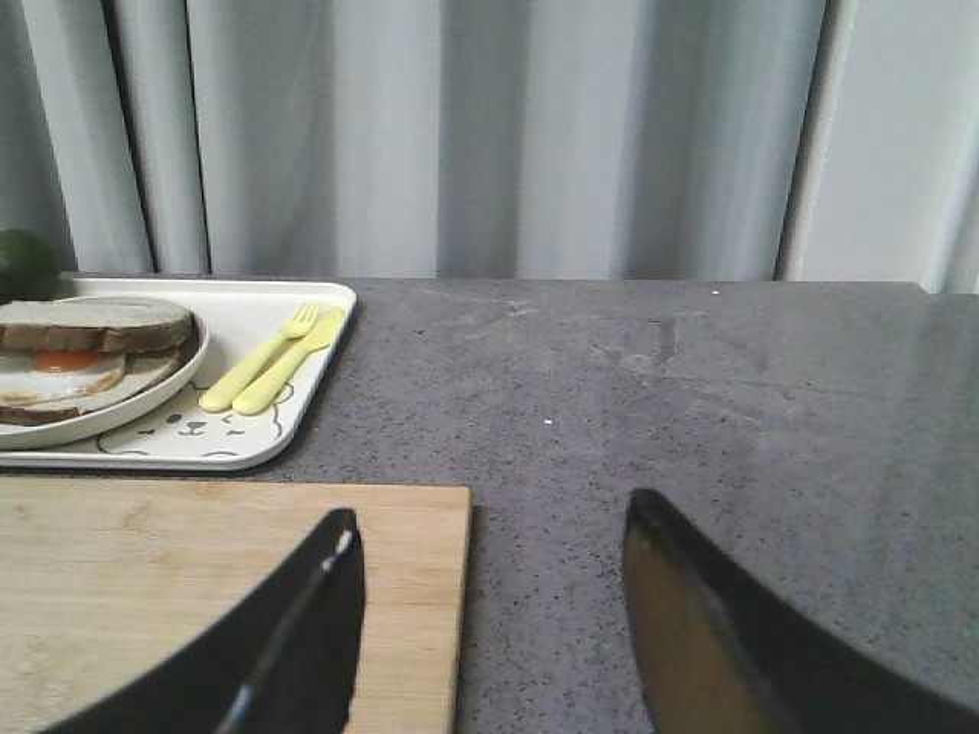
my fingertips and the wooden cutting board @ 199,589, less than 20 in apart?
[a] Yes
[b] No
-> a
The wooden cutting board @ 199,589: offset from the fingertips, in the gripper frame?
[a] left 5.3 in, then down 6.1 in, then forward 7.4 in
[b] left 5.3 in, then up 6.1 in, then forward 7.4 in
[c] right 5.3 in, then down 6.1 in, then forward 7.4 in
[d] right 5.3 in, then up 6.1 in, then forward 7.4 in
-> a
